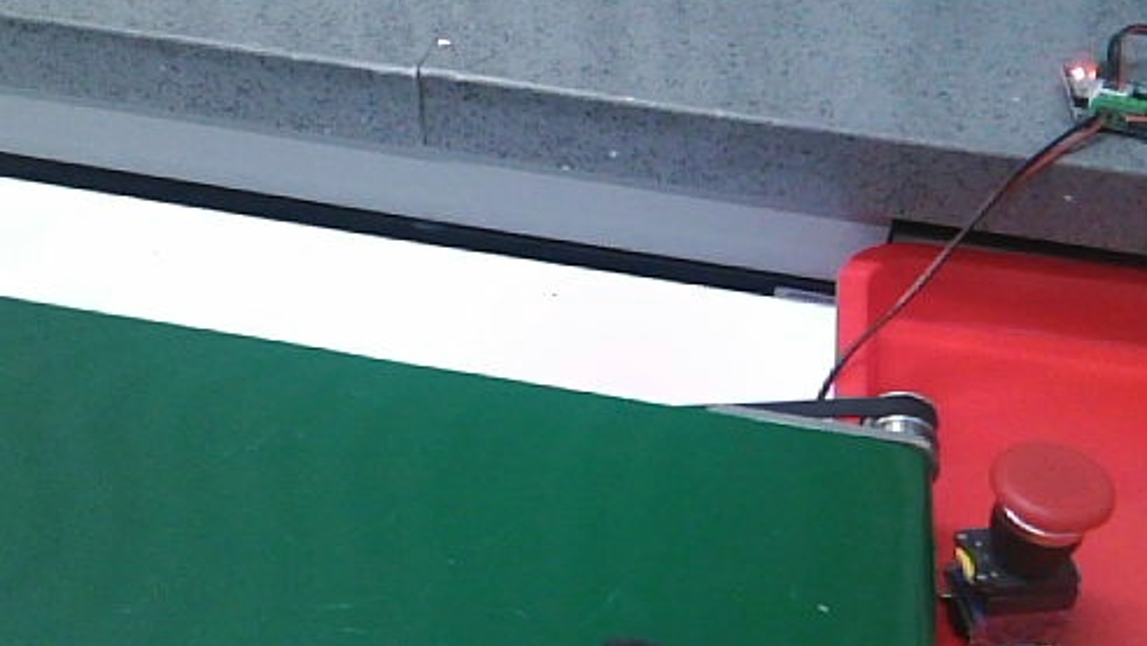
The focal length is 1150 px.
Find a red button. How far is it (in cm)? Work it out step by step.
Pixel: (1050, 486)
Opposite edges: (994, 488), (1113, 488)
Size in the image = 1113 - 994 = 119 px
Real size: about 3.7 cm
Depth = focal length * real size / size in the image = 1150 * 3.7 / 119 = 35.8 cm
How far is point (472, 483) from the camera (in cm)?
36.8
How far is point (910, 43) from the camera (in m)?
0.552
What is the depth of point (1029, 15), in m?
0.581
